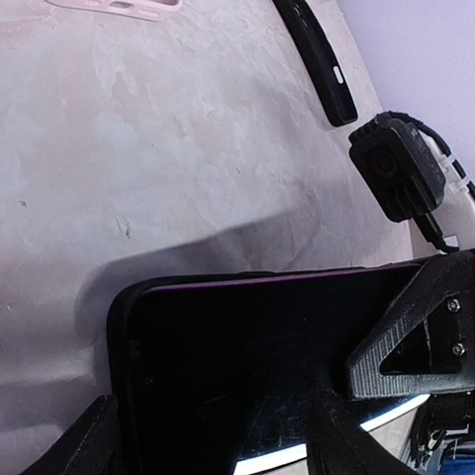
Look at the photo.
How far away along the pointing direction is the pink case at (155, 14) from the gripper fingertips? 106 mm
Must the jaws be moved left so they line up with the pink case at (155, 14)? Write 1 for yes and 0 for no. 1
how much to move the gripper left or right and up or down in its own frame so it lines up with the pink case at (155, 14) left 25 mm, then up 119 mm
